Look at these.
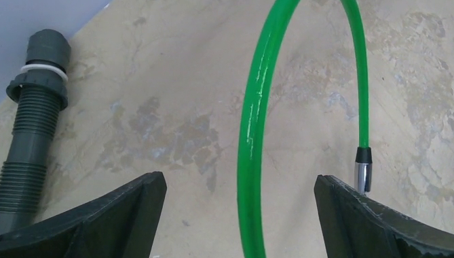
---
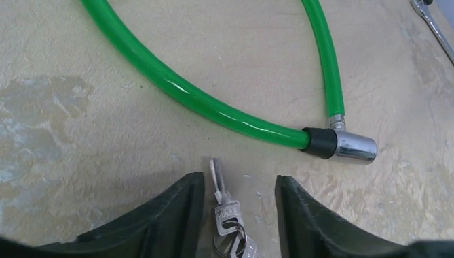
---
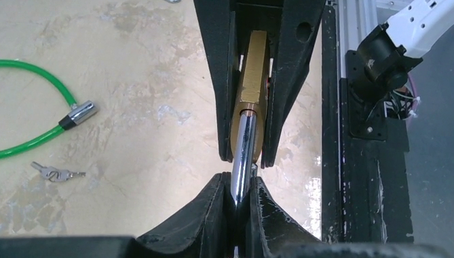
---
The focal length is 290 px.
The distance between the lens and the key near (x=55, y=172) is 0.464 meters.
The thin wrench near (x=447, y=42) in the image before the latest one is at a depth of 0.378 meters.
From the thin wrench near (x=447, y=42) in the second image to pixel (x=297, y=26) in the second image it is 0.284 meters.
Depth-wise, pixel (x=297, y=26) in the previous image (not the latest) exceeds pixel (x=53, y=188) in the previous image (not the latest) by 0.112 meters.
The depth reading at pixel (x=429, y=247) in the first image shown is 0.057 meters.
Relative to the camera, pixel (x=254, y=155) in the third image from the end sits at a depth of 0.142 meters.
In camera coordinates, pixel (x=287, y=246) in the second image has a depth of 0.111 meters.
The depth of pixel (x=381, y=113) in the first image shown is 0.451 meters.
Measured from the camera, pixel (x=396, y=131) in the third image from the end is 0.440 meters away.
